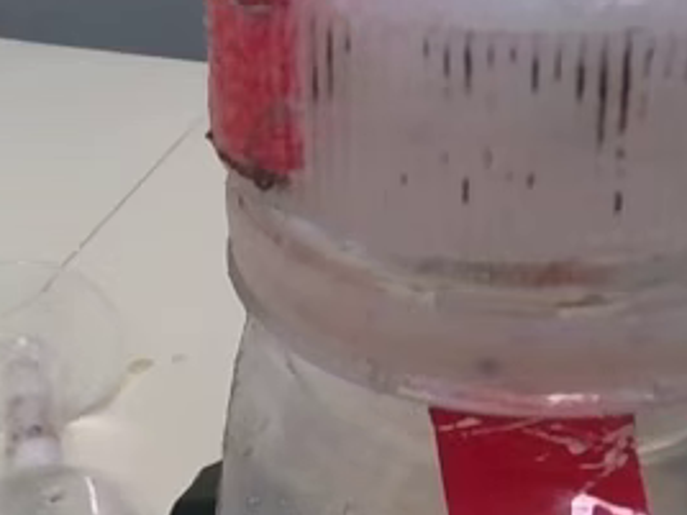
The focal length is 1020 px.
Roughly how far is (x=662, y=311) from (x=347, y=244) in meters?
0.018

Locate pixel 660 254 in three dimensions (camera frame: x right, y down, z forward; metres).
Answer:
(0.017, 0.000, 0.055)

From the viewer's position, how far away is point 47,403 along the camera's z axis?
36.2cm

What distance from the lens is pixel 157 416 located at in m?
0.356

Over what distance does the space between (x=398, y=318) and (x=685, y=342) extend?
0.016 m

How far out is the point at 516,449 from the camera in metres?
0.058

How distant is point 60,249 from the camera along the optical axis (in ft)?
1.487

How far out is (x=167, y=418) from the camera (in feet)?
1.166

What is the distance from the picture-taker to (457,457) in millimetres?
59

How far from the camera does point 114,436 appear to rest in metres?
0.348

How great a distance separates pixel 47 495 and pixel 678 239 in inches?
11.90

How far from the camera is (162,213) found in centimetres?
48.8

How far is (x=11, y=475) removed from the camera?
0.332 m

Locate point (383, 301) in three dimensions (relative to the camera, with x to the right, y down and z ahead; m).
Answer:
(0.002, 0.003, 0.058)

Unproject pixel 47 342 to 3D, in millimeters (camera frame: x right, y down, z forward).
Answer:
(-112, 33, 392)
